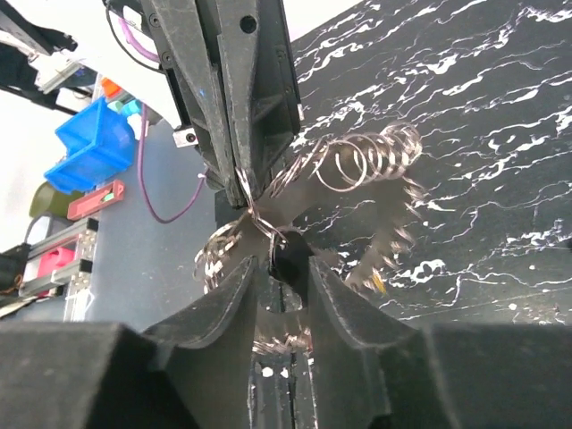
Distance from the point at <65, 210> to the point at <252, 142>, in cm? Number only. 243.0
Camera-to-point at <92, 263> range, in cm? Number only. 83.0
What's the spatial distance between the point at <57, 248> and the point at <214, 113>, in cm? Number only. 95.4
